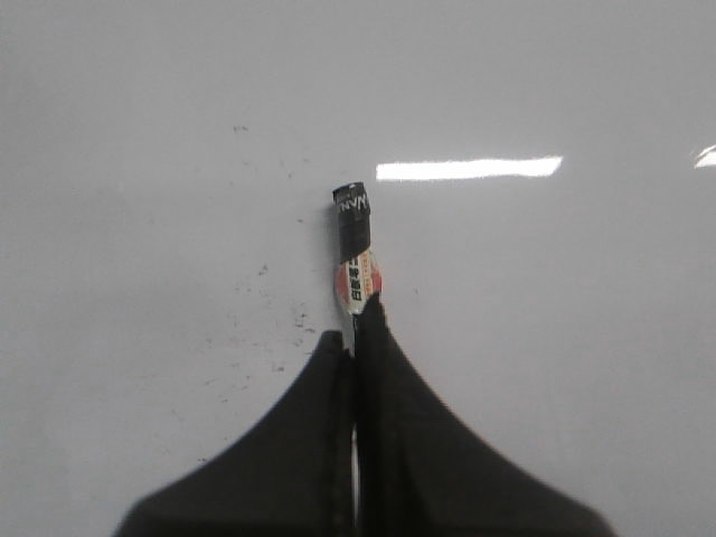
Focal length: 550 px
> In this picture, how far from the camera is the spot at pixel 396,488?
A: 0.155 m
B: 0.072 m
B: 0.072 m
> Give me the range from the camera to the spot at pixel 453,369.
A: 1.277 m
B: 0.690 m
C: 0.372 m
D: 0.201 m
C: 0.372 m
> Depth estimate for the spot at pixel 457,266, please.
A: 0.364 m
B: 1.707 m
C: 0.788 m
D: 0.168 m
A: 0.364 m
